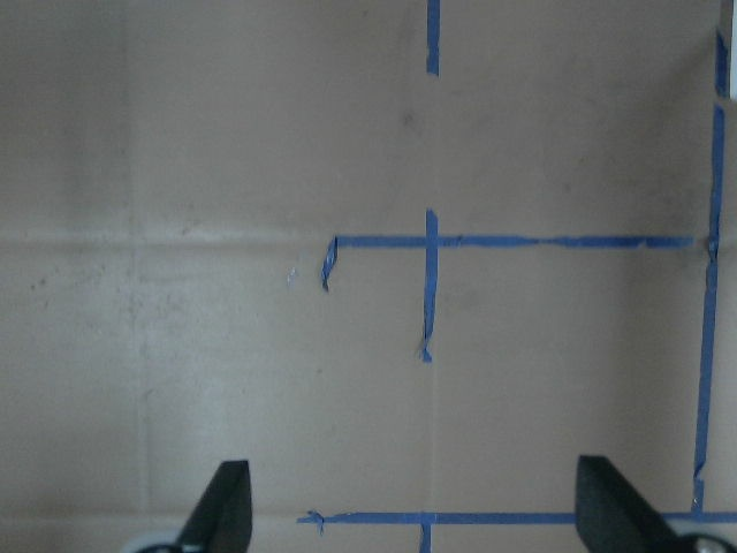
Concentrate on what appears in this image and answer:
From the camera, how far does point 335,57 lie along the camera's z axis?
437 mm

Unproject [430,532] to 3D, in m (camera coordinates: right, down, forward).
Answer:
(0.053, 0.227, 0.475)

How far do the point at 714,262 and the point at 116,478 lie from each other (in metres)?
0.550

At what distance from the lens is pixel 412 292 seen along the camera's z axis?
1.496 feet

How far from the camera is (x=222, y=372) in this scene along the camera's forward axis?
46.1 centimetres

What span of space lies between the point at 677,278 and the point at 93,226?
1.627ft

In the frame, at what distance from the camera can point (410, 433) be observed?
46.7 centimetres

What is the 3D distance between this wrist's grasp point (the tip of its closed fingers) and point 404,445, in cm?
32.1

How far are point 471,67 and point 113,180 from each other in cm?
31.1

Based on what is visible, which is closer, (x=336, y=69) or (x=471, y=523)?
(x=336, y=69)

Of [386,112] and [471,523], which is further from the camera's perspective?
[471,523]

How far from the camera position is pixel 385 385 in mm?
463

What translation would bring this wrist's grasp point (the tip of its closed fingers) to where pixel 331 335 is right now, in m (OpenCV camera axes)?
(-0.046, -0.007, 0.299)

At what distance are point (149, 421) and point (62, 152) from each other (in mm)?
238

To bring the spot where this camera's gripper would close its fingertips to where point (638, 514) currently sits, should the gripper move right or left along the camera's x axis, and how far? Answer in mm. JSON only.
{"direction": "right", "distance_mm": 45}

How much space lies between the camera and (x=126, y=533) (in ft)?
1.556

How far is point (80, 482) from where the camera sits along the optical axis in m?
0.470

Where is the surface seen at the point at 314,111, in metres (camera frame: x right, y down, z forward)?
(-0.046, -0.136, 0.441)

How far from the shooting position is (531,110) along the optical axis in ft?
1.451

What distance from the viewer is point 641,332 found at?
18.12 inches

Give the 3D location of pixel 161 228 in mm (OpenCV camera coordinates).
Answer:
(-176, -40, 450)

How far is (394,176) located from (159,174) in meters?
0.195

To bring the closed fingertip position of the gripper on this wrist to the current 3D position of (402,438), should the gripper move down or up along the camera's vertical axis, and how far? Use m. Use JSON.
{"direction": "down", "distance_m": 0.084}

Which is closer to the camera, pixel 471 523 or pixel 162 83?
pixel 162 83

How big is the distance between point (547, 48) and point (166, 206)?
0.341 metres
